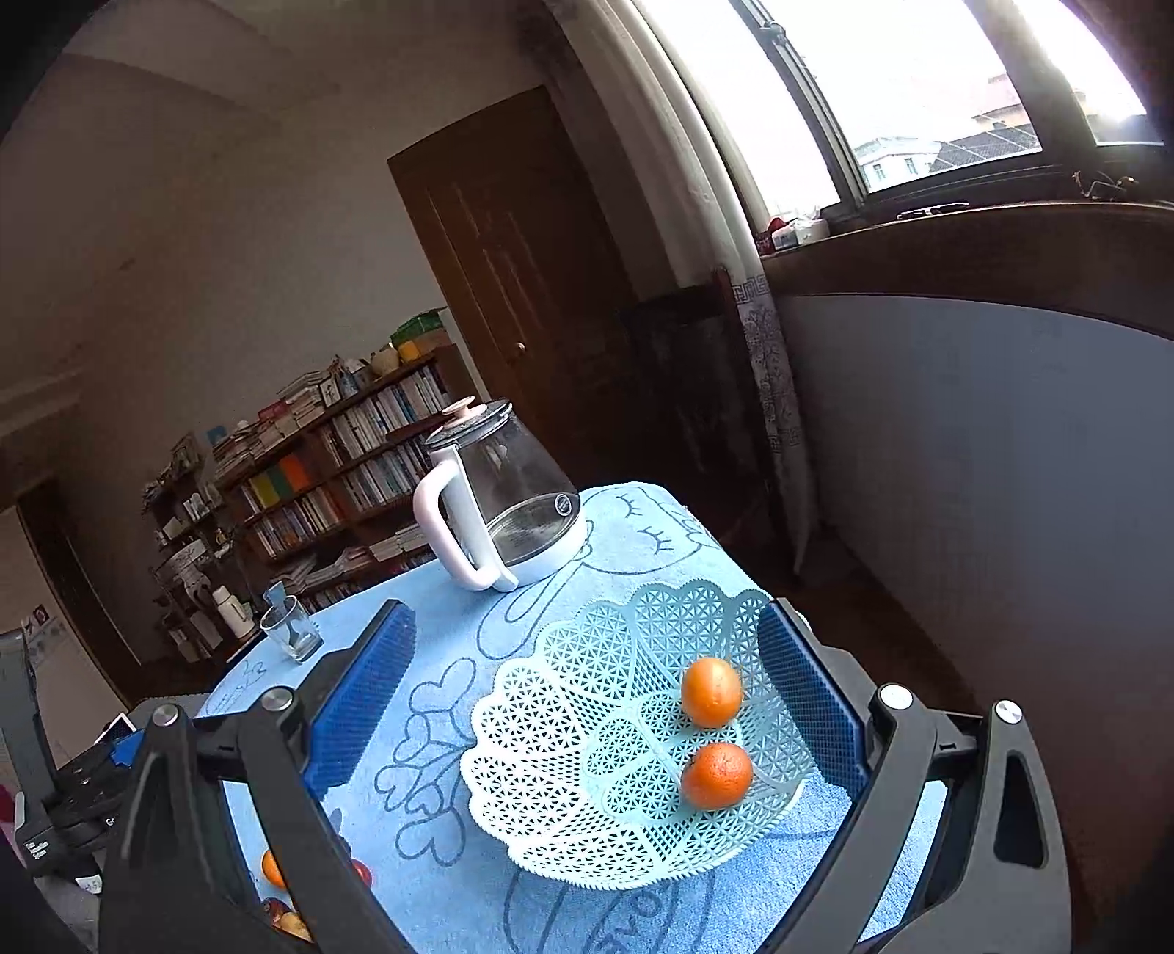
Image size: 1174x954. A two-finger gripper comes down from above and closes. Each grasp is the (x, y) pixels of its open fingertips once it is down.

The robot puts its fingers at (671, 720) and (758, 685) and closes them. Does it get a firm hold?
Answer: Yes

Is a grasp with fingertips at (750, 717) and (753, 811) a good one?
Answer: No

